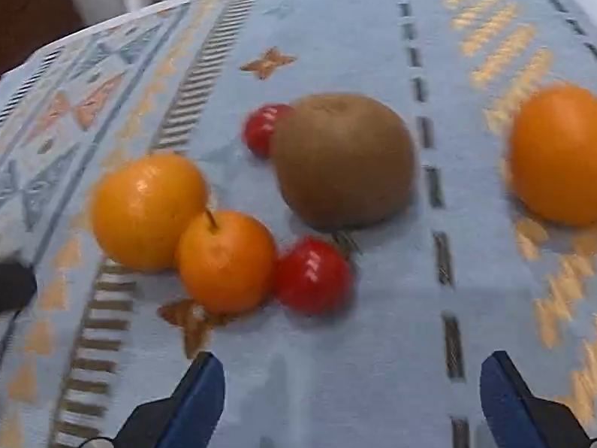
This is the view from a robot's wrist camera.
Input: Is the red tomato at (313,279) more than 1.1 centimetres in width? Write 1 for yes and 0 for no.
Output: 1
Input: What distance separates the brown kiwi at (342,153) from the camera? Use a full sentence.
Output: The photo places the brown kiwi at (342,153) at a depth of 16.8 centimetres.
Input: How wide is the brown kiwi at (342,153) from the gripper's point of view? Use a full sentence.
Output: The physical width of the brown kiwi at (342,153) comes out to 5.7 centimetres.
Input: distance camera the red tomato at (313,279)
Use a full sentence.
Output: Along the camera's viewing axis, the red tomato at (313,279) is 16.5 centimetres out.
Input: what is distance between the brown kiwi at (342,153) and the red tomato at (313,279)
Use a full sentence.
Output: The distance from the brown kiwi at (342,153) to the red tomato at (313,279) is 4.7 centimetres.
